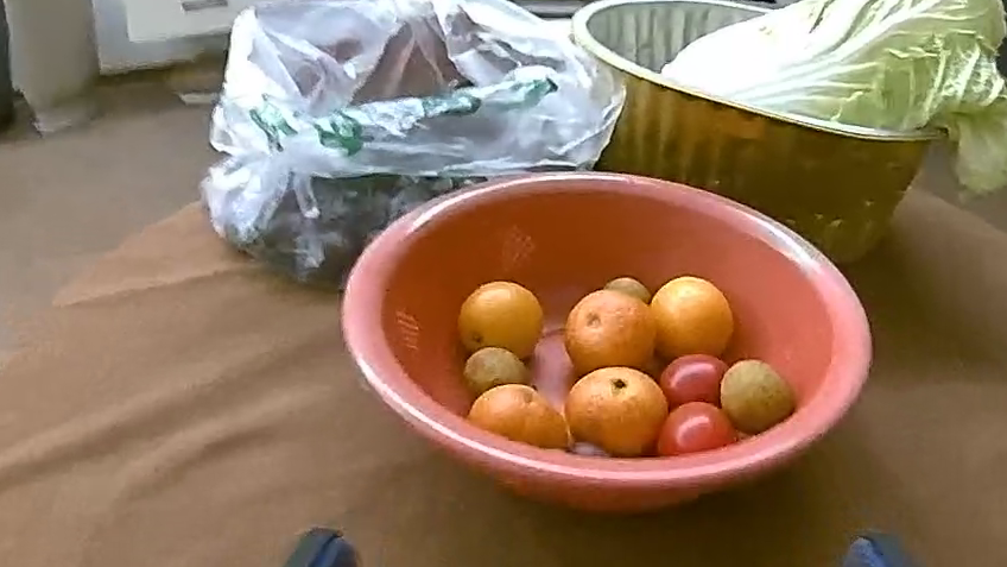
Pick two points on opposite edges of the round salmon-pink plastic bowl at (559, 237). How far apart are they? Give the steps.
Real size ≈ 20.6 cm
Edge pixels: (348, 284), (857, 397)
Size in the image = √((857 − 348)² + (397 − 284)²) = 521 px
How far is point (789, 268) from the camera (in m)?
0.34
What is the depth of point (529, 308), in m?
0.34
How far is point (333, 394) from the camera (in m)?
0.33
